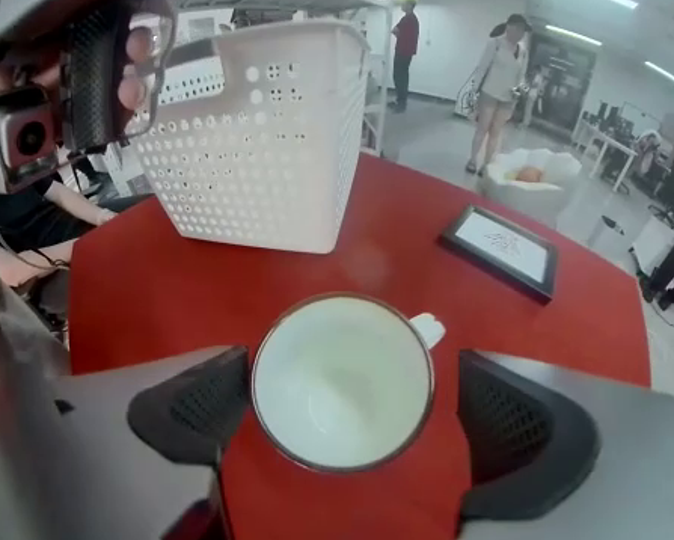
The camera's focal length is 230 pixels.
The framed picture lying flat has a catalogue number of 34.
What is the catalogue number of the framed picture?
It's number 34.
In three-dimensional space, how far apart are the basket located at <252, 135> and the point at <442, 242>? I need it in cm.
roughly 25.5 cm
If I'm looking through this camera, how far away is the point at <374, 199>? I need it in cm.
roughly 35.2 cm
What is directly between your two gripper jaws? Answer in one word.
Cup
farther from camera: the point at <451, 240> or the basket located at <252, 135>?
the point at <451, 240>
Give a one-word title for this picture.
Grasping
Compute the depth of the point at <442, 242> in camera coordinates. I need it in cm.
roughly 28.3 cm
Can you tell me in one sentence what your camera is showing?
A gripper's two dark jaws are on either side of a white cup on a red table, with a basket and a framed picture nearby and people in the room behind.
